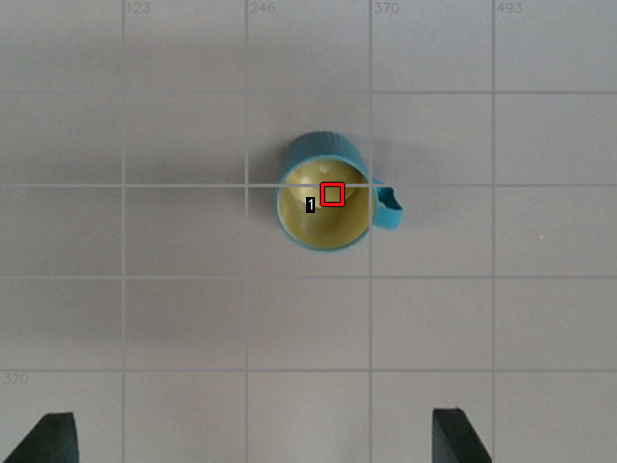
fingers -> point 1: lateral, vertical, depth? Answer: Right: 5.0 cm; up: 2.0 cm; forward: 40.9 cm.
